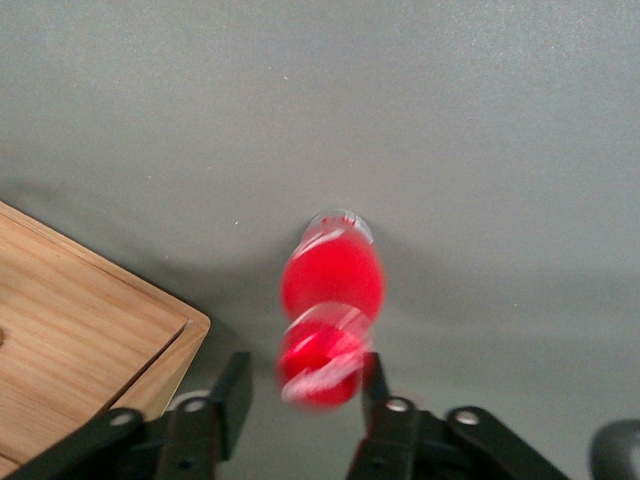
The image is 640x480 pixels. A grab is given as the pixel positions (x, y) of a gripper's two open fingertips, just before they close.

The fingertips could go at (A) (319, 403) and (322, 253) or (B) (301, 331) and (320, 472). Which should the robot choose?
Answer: A

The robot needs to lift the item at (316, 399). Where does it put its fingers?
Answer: [[246, 335], [406, 314]]

